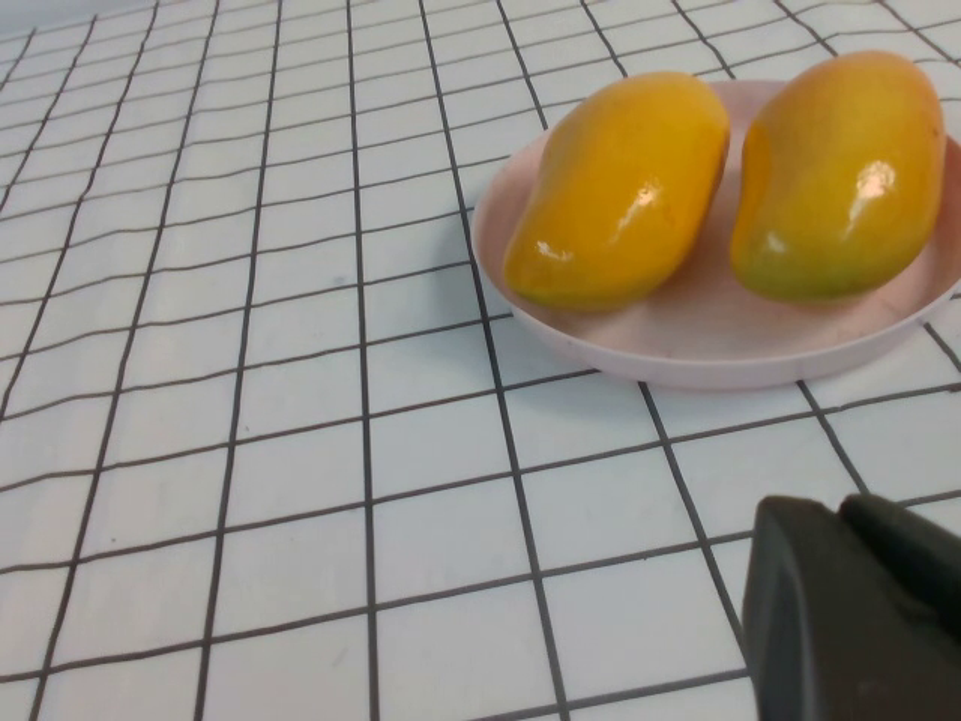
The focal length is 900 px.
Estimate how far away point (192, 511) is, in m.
0.30
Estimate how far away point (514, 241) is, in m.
0.32
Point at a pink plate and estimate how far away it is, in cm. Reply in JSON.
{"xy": [706, 334], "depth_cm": 31.5}
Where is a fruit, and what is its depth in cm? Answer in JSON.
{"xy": [843, 161], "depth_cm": 28.0}
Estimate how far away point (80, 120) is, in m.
0.54
